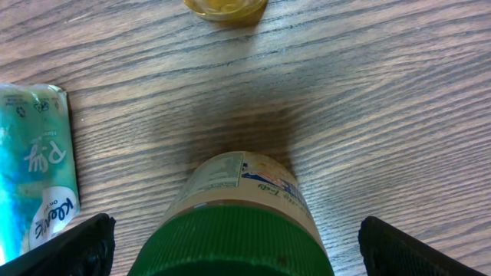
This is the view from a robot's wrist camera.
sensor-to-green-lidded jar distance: 6.6 cm
